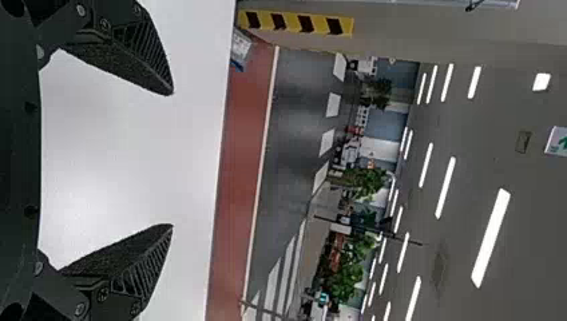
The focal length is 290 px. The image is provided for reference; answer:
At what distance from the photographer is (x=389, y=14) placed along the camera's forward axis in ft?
5.593

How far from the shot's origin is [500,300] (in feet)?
10.036

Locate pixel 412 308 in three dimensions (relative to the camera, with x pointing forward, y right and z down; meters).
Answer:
(6.182, 2.774, 3.211)

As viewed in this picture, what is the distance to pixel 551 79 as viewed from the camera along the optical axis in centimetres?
298.3

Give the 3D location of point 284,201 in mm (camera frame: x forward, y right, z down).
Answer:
(4535, 7, 657)

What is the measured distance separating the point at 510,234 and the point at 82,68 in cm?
404.2

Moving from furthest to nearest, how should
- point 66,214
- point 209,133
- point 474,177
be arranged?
point 474,177, point 209,133, point 66,214

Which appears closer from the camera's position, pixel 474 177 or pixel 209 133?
pixel 209 133

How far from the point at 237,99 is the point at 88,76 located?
2.248 metres

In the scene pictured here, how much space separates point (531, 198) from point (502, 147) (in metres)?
1.093

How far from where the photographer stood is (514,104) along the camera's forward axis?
3.688m

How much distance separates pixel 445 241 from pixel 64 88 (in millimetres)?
6048

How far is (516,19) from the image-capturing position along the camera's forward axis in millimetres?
1520

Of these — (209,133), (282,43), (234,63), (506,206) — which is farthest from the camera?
(506,206)

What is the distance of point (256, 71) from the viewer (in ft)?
8.716

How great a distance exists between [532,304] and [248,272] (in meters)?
2.851

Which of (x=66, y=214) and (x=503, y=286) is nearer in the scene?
(x=66, y=214)

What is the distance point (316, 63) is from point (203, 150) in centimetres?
454.4

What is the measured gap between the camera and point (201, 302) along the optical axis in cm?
53.8

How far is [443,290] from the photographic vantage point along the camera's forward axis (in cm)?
476.1

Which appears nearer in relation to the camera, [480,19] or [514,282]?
[480,19]

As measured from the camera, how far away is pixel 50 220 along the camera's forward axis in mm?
245

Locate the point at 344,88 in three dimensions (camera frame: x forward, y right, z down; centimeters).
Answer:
(860.5, 180.2, -209.2)
